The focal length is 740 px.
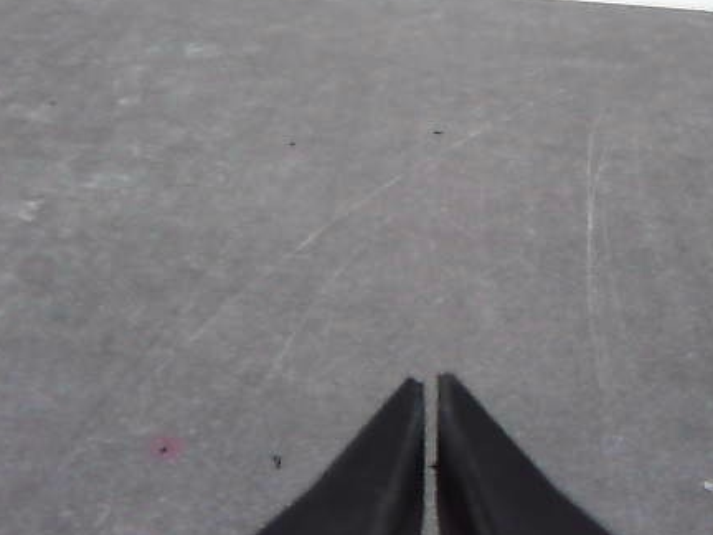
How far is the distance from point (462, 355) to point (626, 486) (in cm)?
7.7

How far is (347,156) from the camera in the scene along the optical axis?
1.373 feet

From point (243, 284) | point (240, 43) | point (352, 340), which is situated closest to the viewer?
point (352, 340)

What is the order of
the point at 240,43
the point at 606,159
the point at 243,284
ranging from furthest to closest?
the point at 240,43
the point at 606,159
the point at 243,284

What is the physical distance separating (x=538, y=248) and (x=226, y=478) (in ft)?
0.60

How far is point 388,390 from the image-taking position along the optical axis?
27.9 centimetres

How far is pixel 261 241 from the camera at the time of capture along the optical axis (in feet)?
1.15

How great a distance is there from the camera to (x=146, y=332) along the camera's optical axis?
0.984 feet

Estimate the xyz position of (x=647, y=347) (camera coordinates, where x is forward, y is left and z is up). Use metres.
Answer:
(0.301, -0.120, -0.033)

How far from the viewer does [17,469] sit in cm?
25.0

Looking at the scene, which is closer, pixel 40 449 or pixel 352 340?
pixel 40 449

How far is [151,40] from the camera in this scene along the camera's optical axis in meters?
0.54

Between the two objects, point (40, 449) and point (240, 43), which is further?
point (240, 43)

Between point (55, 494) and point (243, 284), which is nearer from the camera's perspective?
point (55, 494)

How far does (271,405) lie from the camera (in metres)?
0.27

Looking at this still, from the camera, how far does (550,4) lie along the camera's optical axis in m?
0.66

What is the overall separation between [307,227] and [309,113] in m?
0.12

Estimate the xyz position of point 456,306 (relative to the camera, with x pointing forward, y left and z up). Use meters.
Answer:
(0.318, -0.043, -0.017)

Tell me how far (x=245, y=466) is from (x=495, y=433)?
164 mm

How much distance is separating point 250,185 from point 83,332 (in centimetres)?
12.1

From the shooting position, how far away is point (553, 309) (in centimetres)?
31.8

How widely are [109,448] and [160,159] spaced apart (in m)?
0.19

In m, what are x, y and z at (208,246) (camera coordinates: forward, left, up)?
(0.346, 0.066, 0.010)
